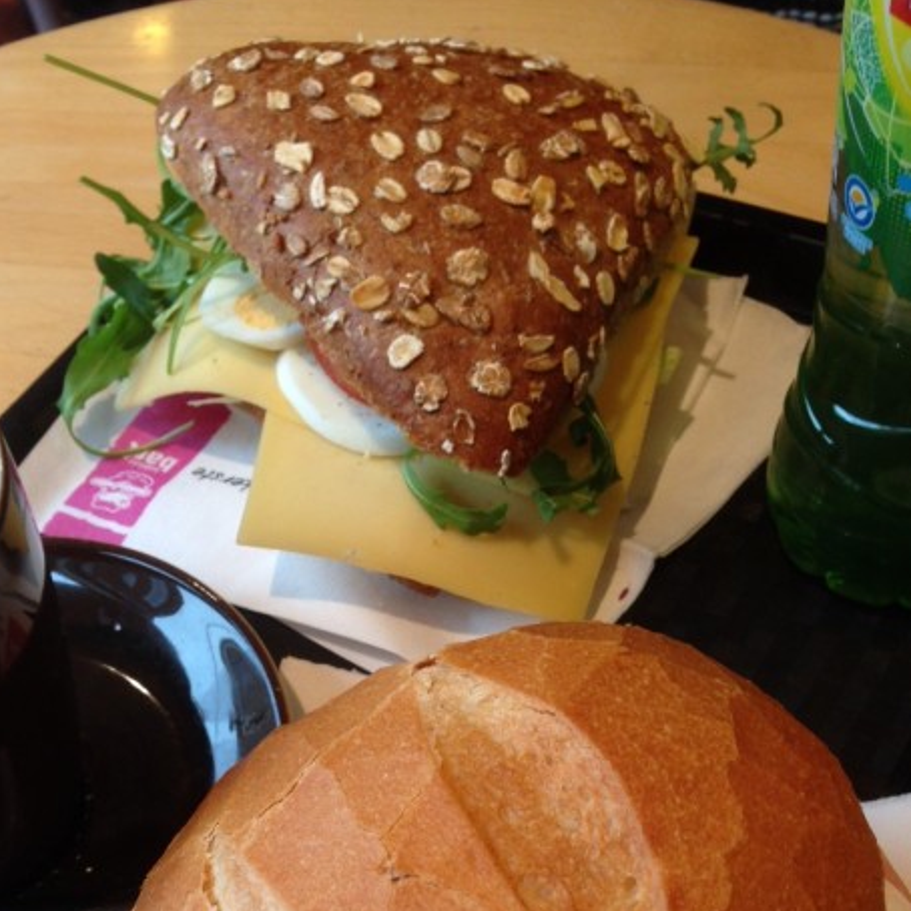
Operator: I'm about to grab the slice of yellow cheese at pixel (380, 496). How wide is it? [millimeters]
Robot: Maybe 106 millimeters.
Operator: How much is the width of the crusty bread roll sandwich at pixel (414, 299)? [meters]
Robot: roughly 0.123 meters
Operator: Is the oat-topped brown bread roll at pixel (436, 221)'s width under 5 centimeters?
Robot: no
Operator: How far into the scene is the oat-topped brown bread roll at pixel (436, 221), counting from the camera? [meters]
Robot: 0.407 meters, roughly.
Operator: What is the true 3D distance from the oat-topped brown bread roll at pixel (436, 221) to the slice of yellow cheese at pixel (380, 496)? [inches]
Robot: I'd say 2.2 inches.
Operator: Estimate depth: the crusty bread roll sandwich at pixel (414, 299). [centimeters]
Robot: It's roughly 40.3 centimeters from the lens.
